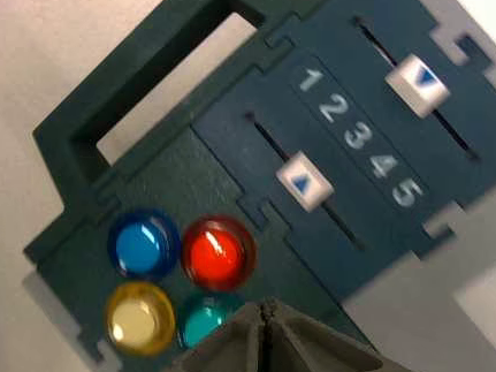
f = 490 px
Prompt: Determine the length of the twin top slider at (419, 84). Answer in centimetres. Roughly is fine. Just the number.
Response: 2

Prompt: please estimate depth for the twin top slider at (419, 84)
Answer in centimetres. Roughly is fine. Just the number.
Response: 18

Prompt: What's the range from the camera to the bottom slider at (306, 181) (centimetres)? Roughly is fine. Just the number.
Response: 20

